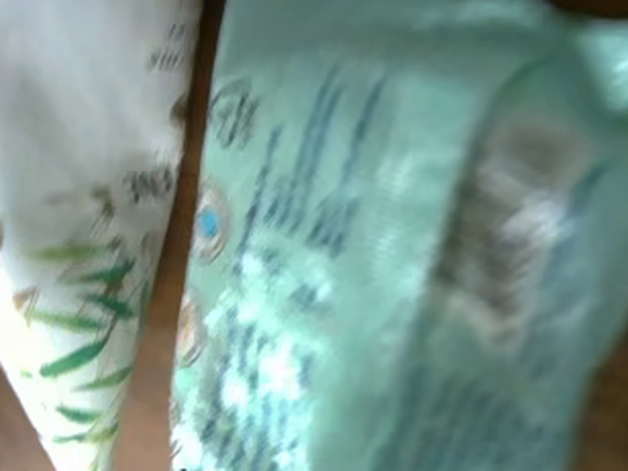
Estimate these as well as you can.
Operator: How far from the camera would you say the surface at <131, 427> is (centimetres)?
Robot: 20.7
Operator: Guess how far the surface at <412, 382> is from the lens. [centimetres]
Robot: 8.6
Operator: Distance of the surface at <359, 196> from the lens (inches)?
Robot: 3.5
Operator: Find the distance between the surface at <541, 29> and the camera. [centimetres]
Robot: 8.3
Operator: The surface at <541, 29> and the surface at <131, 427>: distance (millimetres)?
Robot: 173
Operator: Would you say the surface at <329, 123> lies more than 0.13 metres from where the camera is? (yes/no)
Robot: No.
